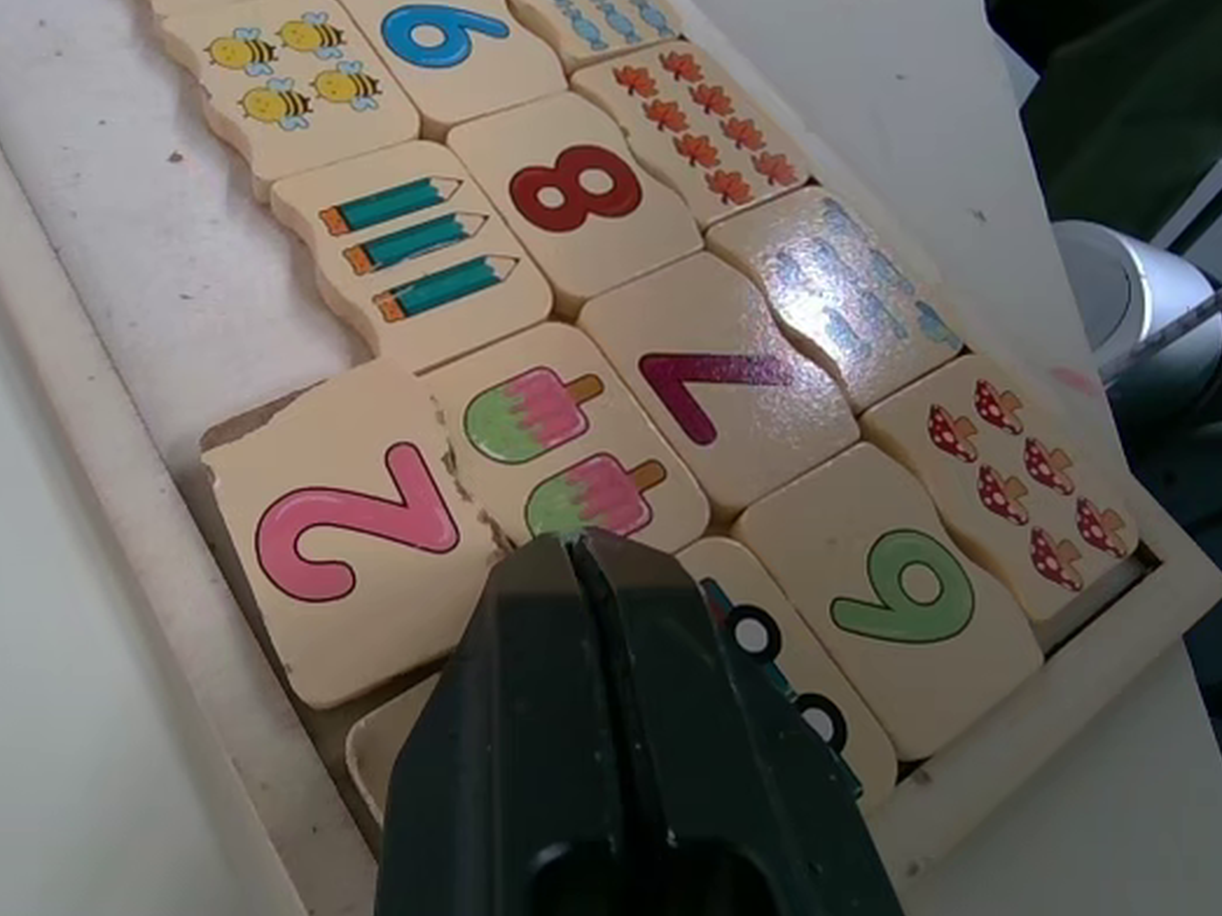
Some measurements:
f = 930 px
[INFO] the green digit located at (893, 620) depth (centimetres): 11.4
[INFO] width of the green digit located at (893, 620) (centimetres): 1.3
